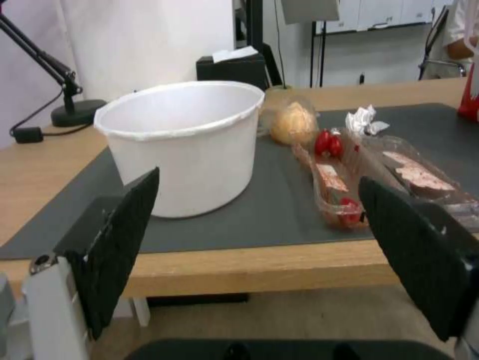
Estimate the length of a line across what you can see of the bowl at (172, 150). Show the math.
Actual size ≈ 17.1 cm
Opposite edges: (113, 158), (255, 140)
Size in the image = √((255 - 113)² + (158 - 140)²) = 143 px
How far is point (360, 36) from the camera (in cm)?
273.4
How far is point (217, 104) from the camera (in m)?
0.421
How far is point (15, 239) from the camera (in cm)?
27.6
